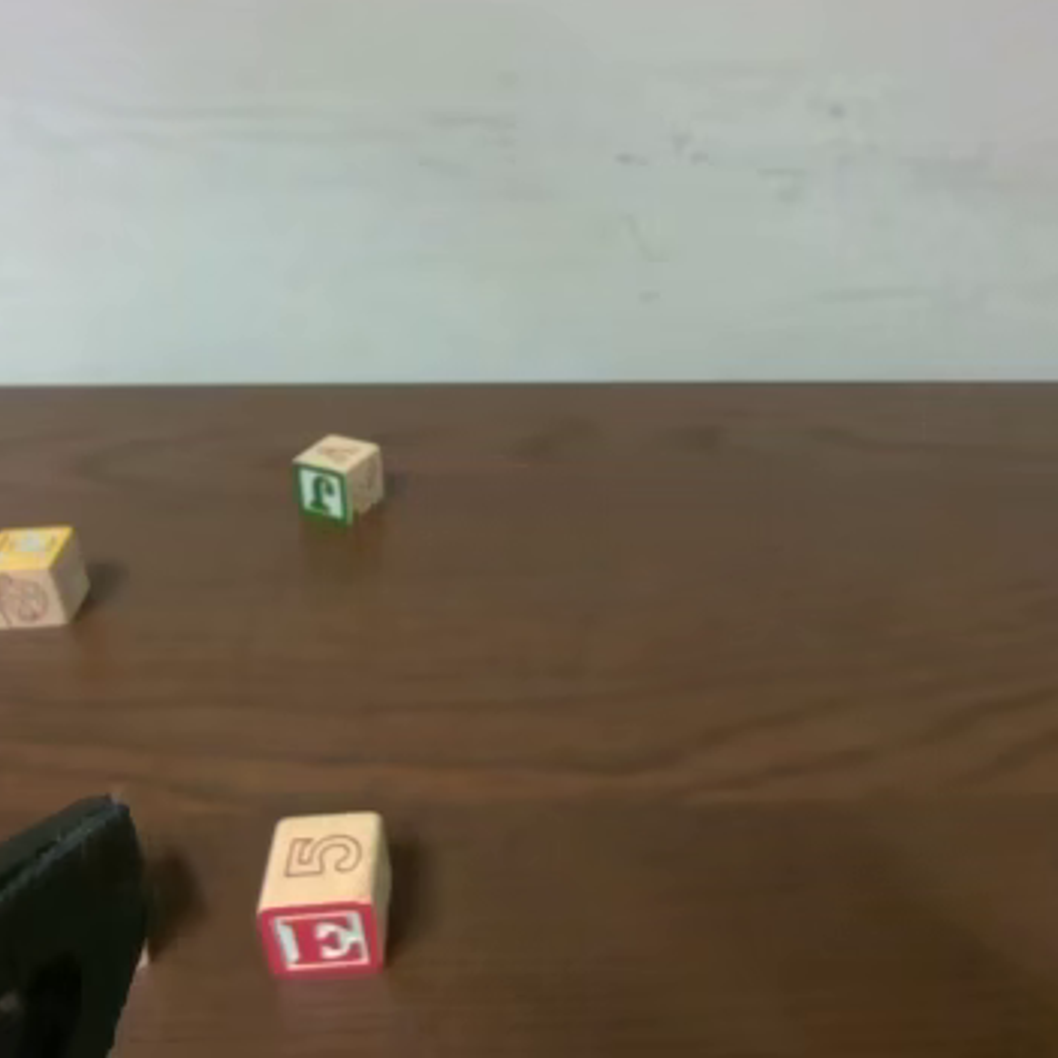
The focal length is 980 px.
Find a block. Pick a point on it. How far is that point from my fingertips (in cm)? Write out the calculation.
Where the fingertips would meet: at (600, 870), depth: about 9.5 cm
Block: at (327, 872), depth: about 26.1 cm
Forward = object depth - fingertip depth = 26.1 - 9.5 = 16.6 cm
Right of the fingertips: about -7.4 cm
Down from the fingertips: about 6.2 cm
Distance = sqrt(forward^2 + right^2 + down^2) = sqrt(16.6^2 + (-7.4)^2 + 6.2^2) = 19.2 cm
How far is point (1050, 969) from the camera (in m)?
0.275
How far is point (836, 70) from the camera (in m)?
0.558
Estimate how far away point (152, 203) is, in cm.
58.4
